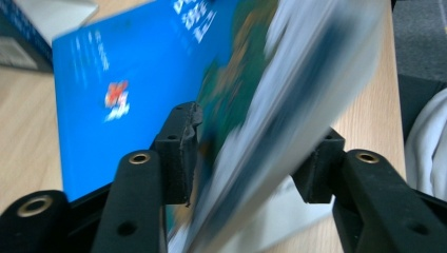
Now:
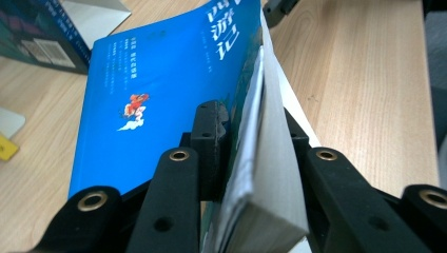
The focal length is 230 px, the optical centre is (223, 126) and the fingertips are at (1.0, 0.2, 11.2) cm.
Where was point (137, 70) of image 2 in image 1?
[108, 61]
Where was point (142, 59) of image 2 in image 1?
[111, 50]
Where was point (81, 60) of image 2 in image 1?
[43, 58]
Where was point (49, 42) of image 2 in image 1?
[5, 43]
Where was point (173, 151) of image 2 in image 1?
[134, 154]
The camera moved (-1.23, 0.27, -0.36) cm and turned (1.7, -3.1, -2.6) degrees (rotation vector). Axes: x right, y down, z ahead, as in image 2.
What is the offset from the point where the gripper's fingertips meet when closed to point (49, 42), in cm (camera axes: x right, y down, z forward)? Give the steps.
In image 1: (5, 43)
Lens distortion: small
With the camera's turn undone = (5, 43) rotated by (-1.7, 3.1, 2.6) degrees = (33, 45)
Shift in x = 33 - 49 = -16 px
Pixels from centre = 33 - 223 = -190 px
Depth = (focal length × move right - pixels from centre × move ahead) / shift = (230 × (-1.23) - (-190) × (-0.36)) / (-16) = (-282.9 - 68.4) / (-16) = -351.3 / (-16) = 22.0 cm
Right of the camera ≈ -16.9 cm
Down from the camera ≈ -8.1 cm
From the fingertips = (right, down, depth) - fingertips = (-16.9, -8.1, 22.0) - (1.0, 0.2, 11.2) = (-17.9, -8.3, 10.8) cm
Is that point where the fingertips would close? no
